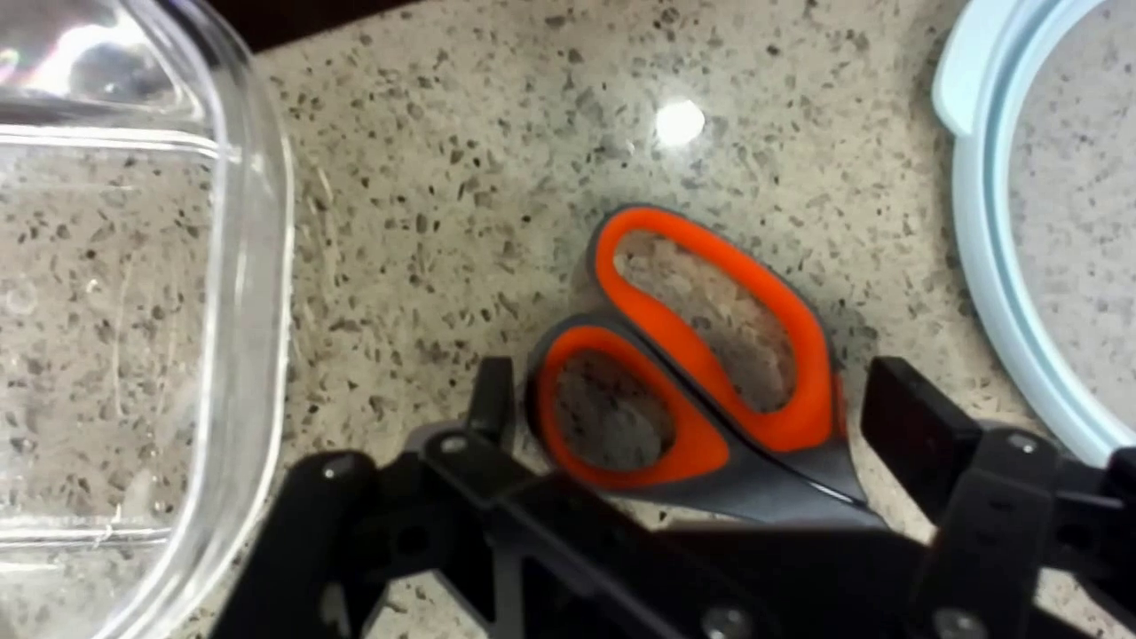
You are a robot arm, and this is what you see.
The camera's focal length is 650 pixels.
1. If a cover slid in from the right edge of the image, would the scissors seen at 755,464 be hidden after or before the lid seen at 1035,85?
after
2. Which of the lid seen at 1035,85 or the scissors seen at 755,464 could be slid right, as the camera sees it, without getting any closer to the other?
the lid
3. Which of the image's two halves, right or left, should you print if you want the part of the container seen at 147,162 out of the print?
right
